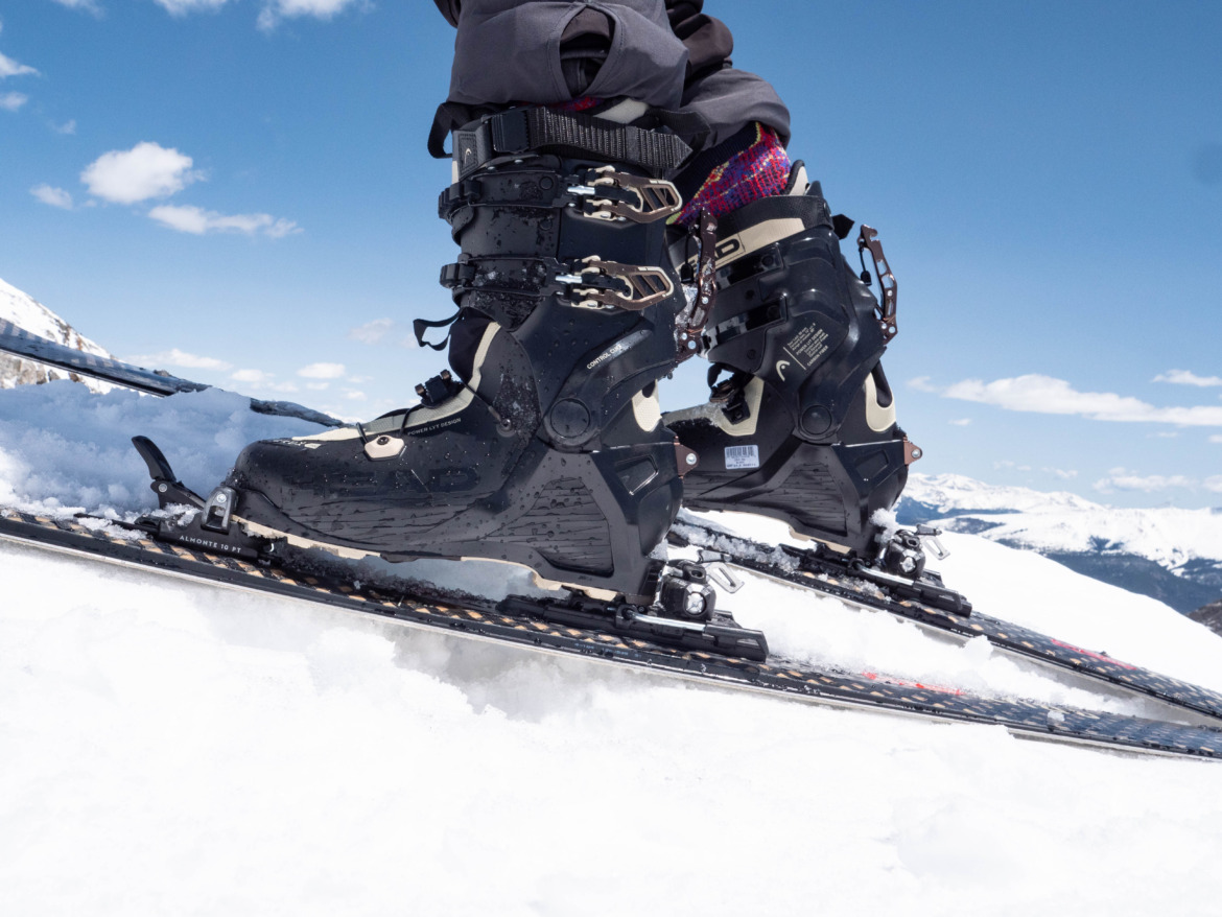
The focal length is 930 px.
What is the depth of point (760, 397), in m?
0.883
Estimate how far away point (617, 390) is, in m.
0.603
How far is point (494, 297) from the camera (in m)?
0.598
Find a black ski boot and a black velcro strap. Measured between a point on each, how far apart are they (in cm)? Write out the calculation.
Black ski boot: at (519, 377), depth ≈ 59.5 cm
Black velcro strap: at (566, 140), depth ≈ 56.3 cm
Gap in the image plane ≈ 14.4 cm
Depth gap = 59.5 − 56.3 = 3.2 cm
Straight-line distance = √(gap in the image plane² + depth gap²) = √(14.4² + 3.2²) = 14.8 cm
